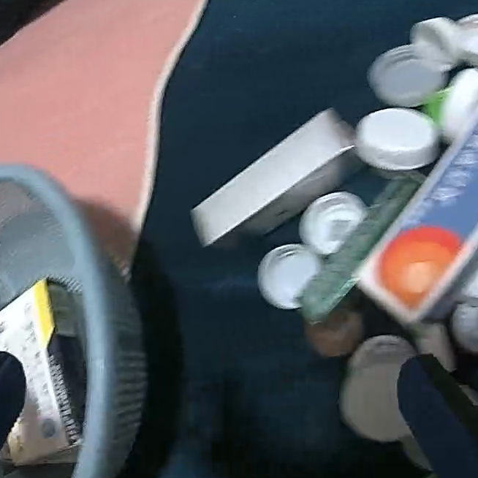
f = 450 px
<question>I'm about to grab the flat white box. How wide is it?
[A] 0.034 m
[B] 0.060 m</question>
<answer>A</answer>
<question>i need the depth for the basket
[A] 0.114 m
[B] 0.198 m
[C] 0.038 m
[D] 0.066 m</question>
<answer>B</answer>
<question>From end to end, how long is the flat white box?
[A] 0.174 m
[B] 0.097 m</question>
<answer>B</answer>
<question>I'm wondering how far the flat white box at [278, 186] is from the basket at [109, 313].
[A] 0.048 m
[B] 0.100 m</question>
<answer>B</answer>
